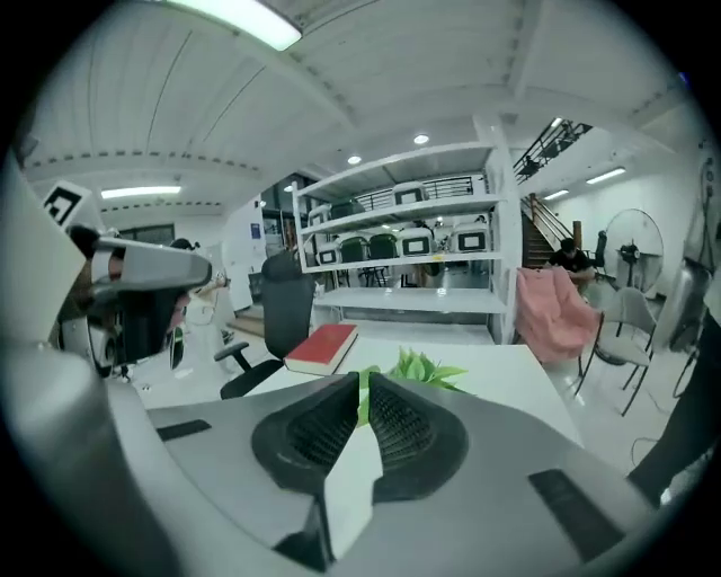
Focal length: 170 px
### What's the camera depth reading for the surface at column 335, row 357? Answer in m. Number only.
0.50

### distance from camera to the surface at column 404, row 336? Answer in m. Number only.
1.84

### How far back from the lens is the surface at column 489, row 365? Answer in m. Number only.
0.41

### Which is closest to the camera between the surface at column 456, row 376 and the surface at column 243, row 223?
surface at column 456, row 376

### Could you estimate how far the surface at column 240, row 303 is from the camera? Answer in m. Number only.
3.65

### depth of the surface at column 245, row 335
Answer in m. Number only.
2.77

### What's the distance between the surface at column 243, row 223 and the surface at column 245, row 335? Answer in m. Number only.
2.93

